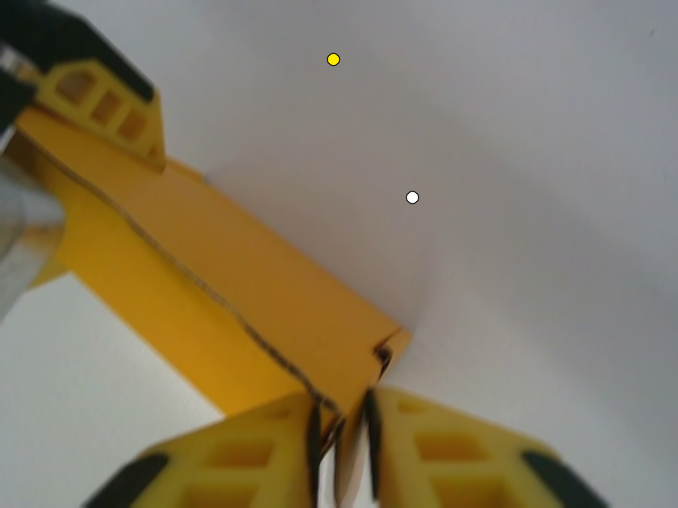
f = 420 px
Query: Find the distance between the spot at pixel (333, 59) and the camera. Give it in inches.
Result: Approximately 8.9 inches.
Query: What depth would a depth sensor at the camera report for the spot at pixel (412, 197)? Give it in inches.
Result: Approximately 8.2 inches.
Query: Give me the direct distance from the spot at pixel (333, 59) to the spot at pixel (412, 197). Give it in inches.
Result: Approximately 3.5 inches.
